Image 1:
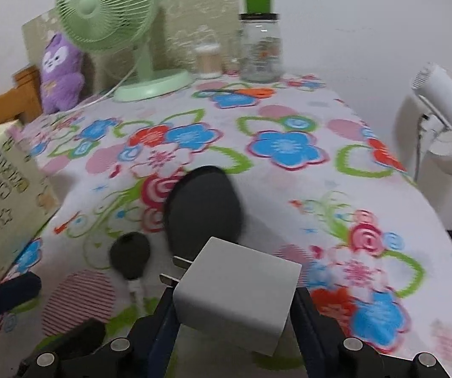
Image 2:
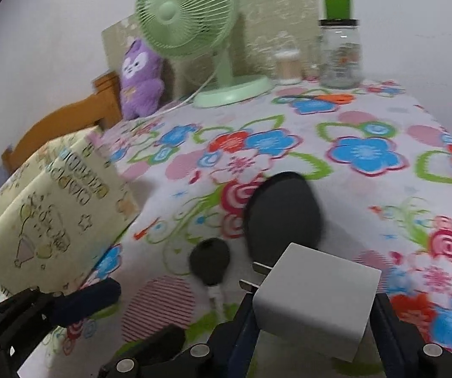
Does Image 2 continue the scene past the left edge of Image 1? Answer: yes
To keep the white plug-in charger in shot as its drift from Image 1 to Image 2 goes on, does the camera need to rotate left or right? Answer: right
